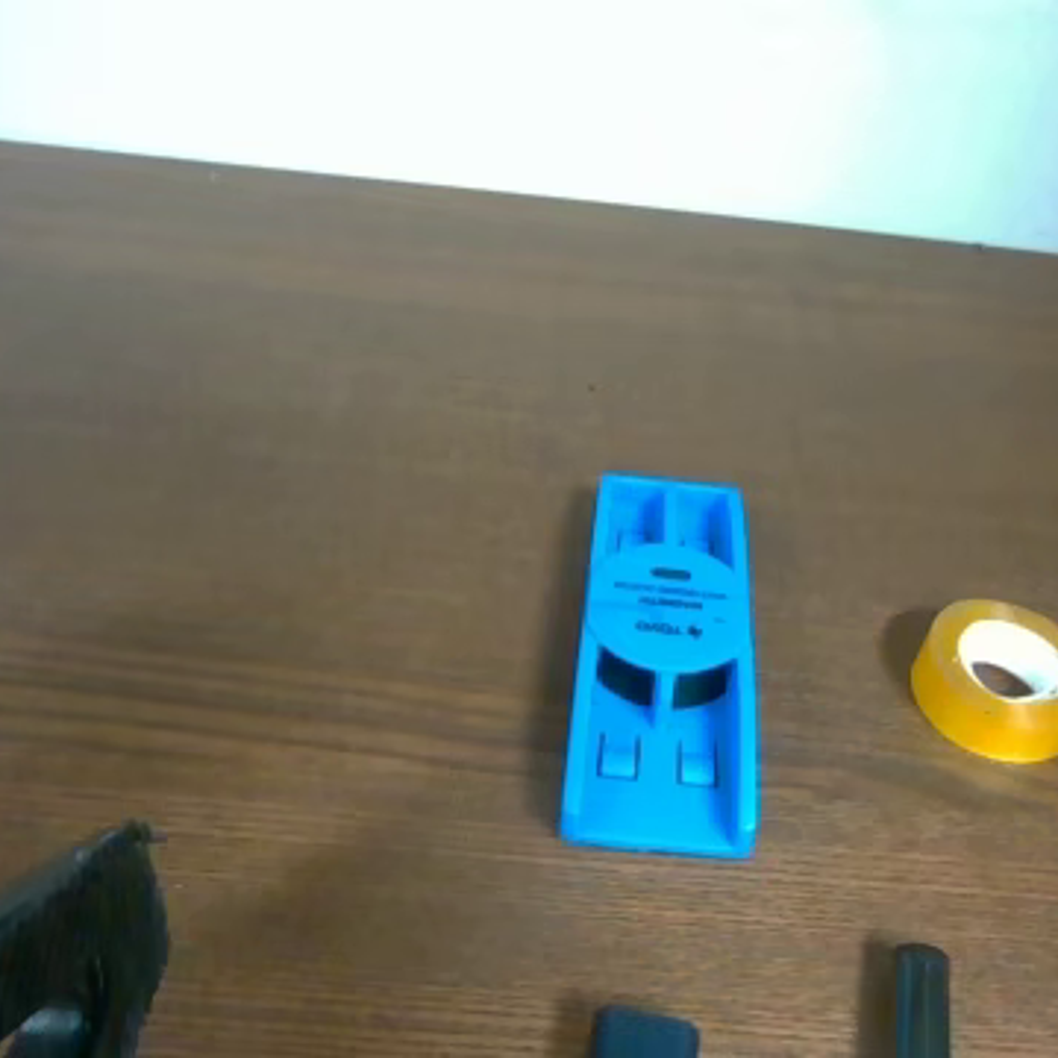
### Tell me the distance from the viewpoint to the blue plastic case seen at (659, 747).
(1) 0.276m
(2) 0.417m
(1) 0.276m

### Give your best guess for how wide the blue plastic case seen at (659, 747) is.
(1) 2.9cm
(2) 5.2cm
(2) 5.2cm

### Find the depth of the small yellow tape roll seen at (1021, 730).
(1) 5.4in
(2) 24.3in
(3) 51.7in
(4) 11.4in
(4) 11.4in

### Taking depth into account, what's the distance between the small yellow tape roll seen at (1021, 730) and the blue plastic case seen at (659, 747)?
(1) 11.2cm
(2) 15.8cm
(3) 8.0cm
(1) 11.2cm

